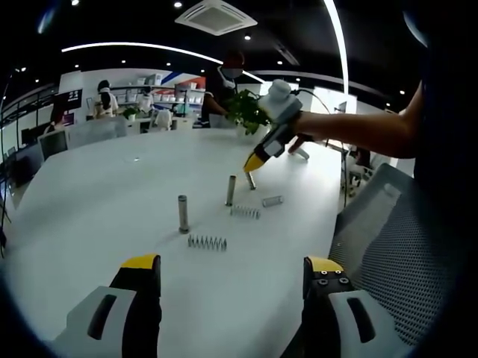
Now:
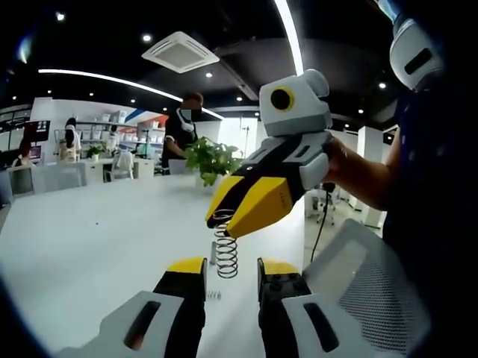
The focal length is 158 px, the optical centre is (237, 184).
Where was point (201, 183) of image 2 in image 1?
[242, 132]
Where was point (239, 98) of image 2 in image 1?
[279, 62]
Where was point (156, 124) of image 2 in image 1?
[194, 86]
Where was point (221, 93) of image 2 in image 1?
[261, 56]
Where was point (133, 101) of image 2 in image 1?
[168, 64]
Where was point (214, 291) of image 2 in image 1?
[251, 214]
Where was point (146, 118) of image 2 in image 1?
[184, 79]
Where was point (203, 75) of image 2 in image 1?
[242, 38]
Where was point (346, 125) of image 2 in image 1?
[388, 104]
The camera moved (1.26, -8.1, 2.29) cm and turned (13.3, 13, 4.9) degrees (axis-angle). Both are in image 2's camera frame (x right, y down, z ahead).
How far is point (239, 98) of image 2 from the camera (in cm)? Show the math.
In image 1: (279, 62)
Lens distortion: too large to triangulate
Depth ≈ 472.6 cm
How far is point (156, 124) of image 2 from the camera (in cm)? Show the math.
In image 1: (194, 86)
Lens distortion: too large to triangulate
Depth ≈ 441.0 cm
